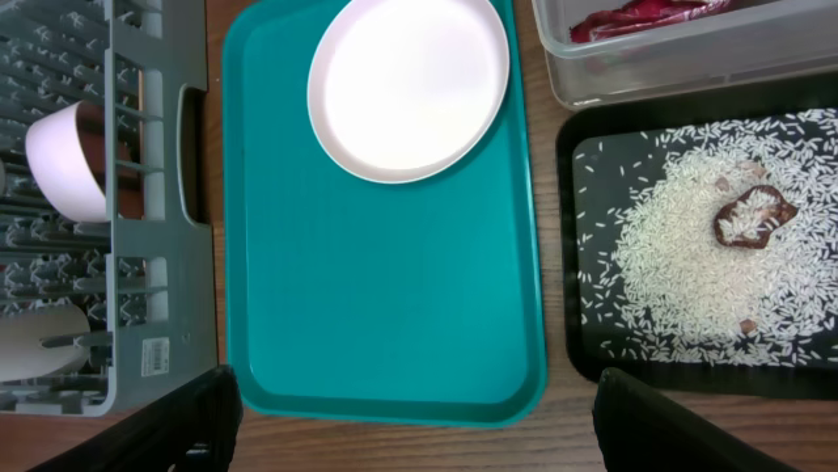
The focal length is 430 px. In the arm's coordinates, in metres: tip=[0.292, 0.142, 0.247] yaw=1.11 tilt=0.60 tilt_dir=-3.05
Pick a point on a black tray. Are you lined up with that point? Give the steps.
Black tray: pixel (757, 100)
Going straight down, the gripper lands at: (526, 302)
Gap right in the picture: about 0.154 m
Gap up in the picture: about 0.139 m
Picture right, in the arm's axes = (cos(yaw), sin(yaw)) = (cos(1.11), sin(1.11)) = (0.445, 0.896)
Picture up, in the arm's axes = (-sin(yaw), cos(yaw)) = (-0.896, 0.445)
Move = gap right * picture right + gap up * picture up = 0.154 * (0.445, 0.896) + 0.139 * (-0.896, 0.445) = (-0.056, 0.200) m
New position = tip + move = (0.292, 0.142) + (-0.056, 0.200) = (0.236, 0.342) m
Distance to move = sqrt((-0.056)^2 + 0.200^2) = 0.208 m
Lined up (within 0.02 m)? 0.208 >= 0.02, so no
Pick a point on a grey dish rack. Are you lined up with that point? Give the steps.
Grey dish rack: pixel (111, 53)
Going straight down, the gripper lands at: (526, 302)
Gap right in the picture: about -0.355 m
Gap up in the picture: about 0.220 m
Picture right, in the arm's axes = (cos(yaw), sin(yaw)) = (cos(1.11), sin(1.11)) = (0.445, 0.896)
Picture up, in the arm's axes = (-sin(yaw), cos(yaw)) = (-0.896, 0.445)
Move = gap right * picture right + gap up * picture up = -0.355 * (0.445, 0.896) + 0.220 * (-0.896, 0.445) = (-0.355, -0.220) m
New position = tip + move = (0.292, 0.142) + (-0.355, -0.220) = (-0.063, -0.078) m
Distance to move = sqrt((-0.355)^2 + (-0.220)^2) = 0.418 m
Lined up (within 0.02 m)? 0.418 >= 0.02, so no
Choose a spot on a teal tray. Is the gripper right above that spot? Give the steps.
Teal tray: pixel (385, 325)
Going straight down, the gripper lands at: (526, 302)
Gap right in the picture: about -0.121 m
Gap up in the picture: about -0.024 m
Picture right, in the arm's axes = (cos(yaw), sin(yaw)) = (cos(1.11), sin(1.11)) = (0.445, 0.896)
Picture up, in the arm's axes = (-sin(yaw), cos(yaw)) = (-0.896, 0.445)
Move = gap right * picture right + gap up * picture up = -0.121 * (0.445, 0.896) + (-0.024) * (-0.896, 0.445) = (-0.032, -0.119) m
New position = tip + move = (0.292, 0.142) + (-0.032, -0.119) = (0.260, 0.023) m
Distance to move = sqrt((-0.032)^2 + (-0.119)^2) = 0.123 m
Lined up (within 0.02 m)? 0.123 >= 0.02, so no
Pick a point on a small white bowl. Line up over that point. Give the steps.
Small white bowl: pixel (409, 76)
Going straight down, the gripper lands at: (526, 302)
Gap right in the picture: about -0.098 m
Gap up in the picture: about 0.196 m
Picture right, in the arm's axes = (cos(yaw), sin(yaw)) = (cos(1.11), sin(1.11)) = (0.445, 0.896)
Picture up, in the arm's axes = (-sin(yaw), cos(yaw)) = (-0.896, 0.445)
Move = gap right * picture right + gap up * picture up = -0.098 * (0.445, 0.896) + 0.196 * (-0.896, 0.445) = (-0.219, -0.001) m
New position = tip + move = (0.292, 0.142) + (-0.219, -0.001) = (0.073, 0.141) m
Distance to move = sqrt((-0.219)^2 + (-0.001)^2) = 0.219 m
Lined up already (within 0.02 m)? 0.219 >= 0.02, so no
